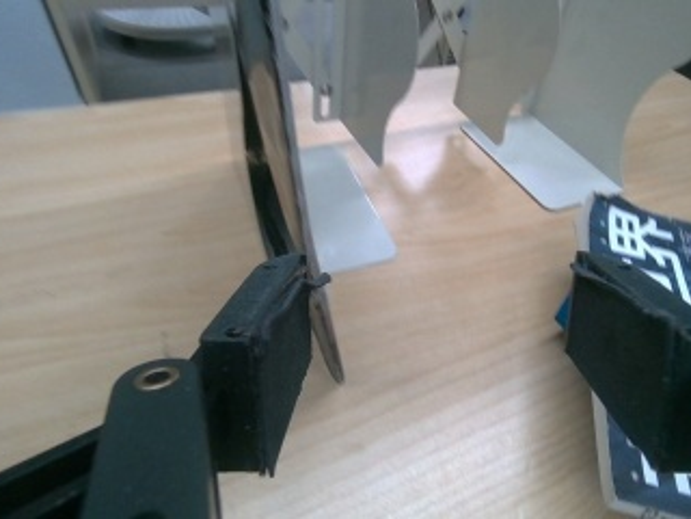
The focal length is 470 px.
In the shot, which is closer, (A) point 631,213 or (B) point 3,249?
(A) point 631,213

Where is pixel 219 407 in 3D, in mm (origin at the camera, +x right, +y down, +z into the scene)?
(-19, 22, 72)

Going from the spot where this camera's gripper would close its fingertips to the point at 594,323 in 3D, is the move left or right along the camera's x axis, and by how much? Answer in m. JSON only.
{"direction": "right", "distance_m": 0.027}

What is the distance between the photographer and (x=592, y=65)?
37.8 centimetres

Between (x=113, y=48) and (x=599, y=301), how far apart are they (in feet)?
7.10

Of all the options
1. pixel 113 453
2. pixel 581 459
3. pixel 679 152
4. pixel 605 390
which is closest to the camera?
pixel 113 453

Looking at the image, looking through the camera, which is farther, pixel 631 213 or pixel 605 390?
pixel 631 213

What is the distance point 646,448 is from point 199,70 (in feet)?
6.42

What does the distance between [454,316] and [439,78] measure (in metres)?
0.33

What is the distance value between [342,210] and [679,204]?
0.29m

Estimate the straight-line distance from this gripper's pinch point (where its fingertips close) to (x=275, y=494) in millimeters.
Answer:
146

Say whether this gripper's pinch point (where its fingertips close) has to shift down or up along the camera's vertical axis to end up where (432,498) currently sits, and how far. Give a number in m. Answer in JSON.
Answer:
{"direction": "down", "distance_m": 0.101}

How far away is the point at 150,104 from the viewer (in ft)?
1.41

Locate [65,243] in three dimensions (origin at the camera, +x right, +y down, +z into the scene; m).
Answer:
(-0.173, -0.010, 0.309)

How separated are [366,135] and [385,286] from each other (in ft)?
0.42

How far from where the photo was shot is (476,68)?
1.252 ft

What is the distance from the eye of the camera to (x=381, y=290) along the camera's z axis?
293mm

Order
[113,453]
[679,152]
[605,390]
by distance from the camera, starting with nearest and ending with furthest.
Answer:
[113,453] < [605,390] < [679,152]

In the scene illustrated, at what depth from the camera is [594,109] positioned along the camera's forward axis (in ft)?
1.27

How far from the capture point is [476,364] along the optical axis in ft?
0.85

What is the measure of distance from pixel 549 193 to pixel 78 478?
374 mm

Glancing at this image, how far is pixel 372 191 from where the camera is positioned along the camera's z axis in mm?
361

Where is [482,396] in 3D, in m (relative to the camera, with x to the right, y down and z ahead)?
(0.074, 0.073, 0.244)

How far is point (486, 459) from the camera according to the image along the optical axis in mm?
221

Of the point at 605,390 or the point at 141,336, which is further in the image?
the point at 141,336

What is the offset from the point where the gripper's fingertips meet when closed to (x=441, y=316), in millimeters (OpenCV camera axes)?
(38, 27, 169)

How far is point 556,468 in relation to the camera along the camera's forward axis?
8.61 inches
